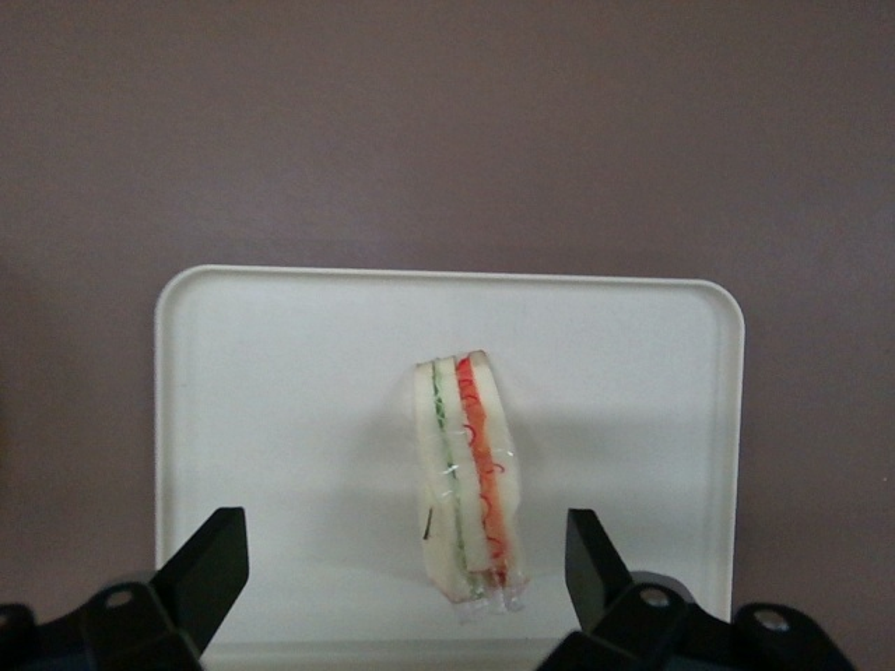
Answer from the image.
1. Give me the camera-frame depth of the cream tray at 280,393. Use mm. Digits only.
350
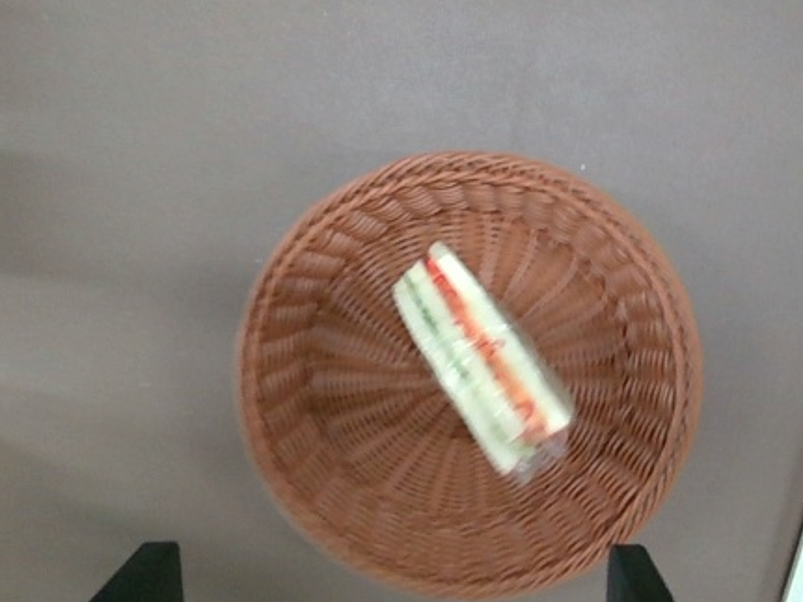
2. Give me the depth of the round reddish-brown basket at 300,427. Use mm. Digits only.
498
